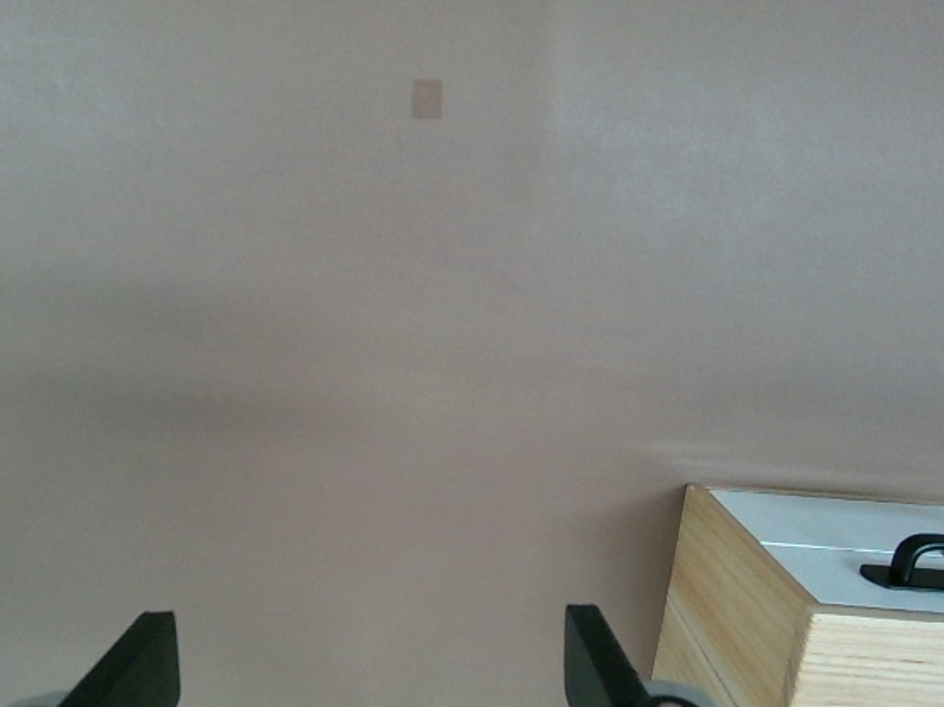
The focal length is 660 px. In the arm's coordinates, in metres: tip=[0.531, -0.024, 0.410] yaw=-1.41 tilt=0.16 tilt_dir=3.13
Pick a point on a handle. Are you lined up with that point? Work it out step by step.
Handle: pixel (902, 575)
Where the gripper would land: (417, 325)
Gap right in the image ≈ 0.329 m
Gap up in the image ≈ -0.149 m
Image right, in the arm's axes = (cos(yaw), sin(yaw)) = (cos(-1.41), sin(-1.41)) = (0.160, -0.987)
Image up, in the arm's axes = (-sin(yaw), cos(yaw)) = (0.987, 0.160)
Move = gap right * image right + gap up * image up = 0.329 * (0.160, -0.987) + (-0.149) * (0.987, 0.160) = (-0.094, -0.349) m
Target = tip + move = (0.531, -0.024) + (-0.094, -0.349) = (0.437, -0.373) m
Length of the move = sqrt((-0.094)^2 + (-0.349)^2) = 0.361 m
Lined up (within 0.02 m)? 0.361 >= 0.02, so no
